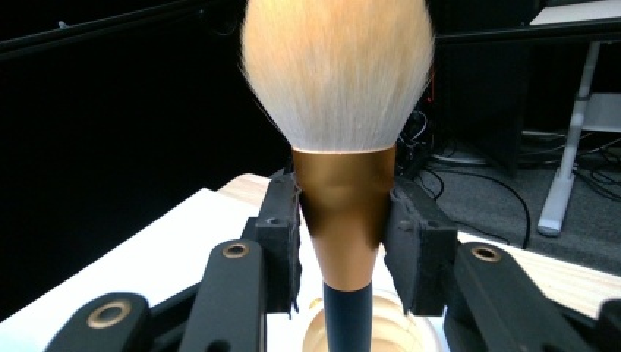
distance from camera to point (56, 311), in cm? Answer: 44.2
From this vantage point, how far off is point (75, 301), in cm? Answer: 44.9
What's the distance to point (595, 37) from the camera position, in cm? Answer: 74.8
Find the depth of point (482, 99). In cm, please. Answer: 133.3
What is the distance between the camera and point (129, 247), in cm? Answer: 52.8
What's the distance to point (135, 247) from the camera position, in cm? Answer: 52.4
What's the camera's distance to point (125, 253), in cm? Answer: 51.8
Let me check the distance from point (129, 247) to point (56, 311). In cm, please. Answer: 12.4
